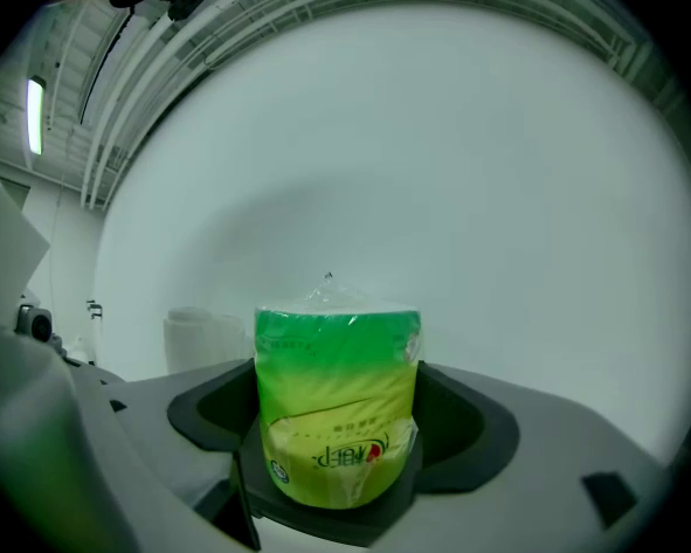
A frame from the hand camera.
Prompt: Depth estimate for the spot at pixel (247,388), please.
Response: 7.4 cm

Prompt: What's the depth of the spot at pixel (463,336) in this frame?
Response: 12.6 cm

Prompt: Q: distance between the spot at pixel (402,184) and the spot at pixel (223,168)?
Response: 27.1 cm

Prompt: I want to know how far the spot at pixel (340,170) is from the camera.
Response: 16.6 cm

